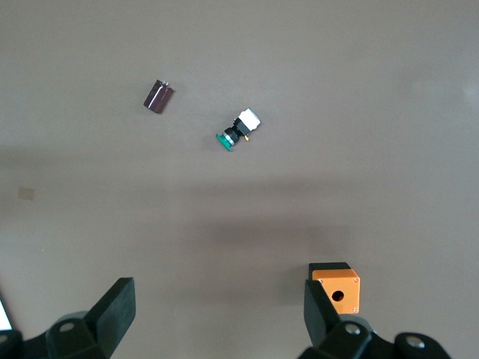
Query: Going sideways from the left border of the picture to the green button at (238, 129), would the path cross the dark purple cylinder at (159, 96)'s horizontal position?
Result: yes
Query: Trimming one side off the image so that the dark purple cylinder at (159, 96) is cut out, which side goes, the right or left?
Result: left
